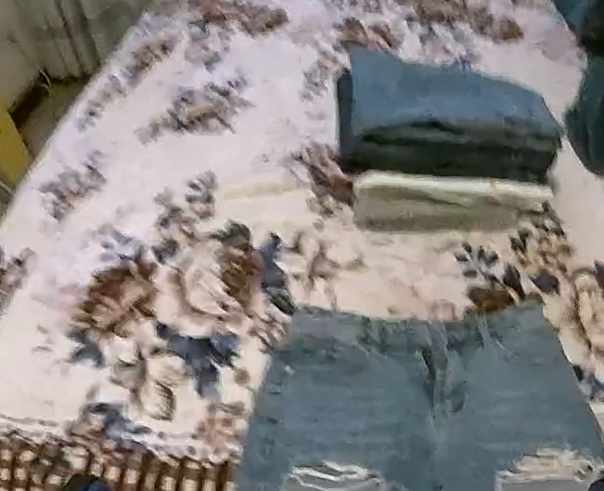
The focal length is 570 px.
Let me know the depth of the point at (74, 424). In mm, please. Somewhere near 711 mm.
How far is the point at (112, 94) from me, looking through this camera in mm? 1289 mm.
Tell me how far into the scene the point at (46, 129) sits, measured from the camera. In mm, please. It's about 2135 mm away.
Measure the straight-line distance from the point at (176, 357) to the point at (594, 167). In mm, please. Around 783 mm.
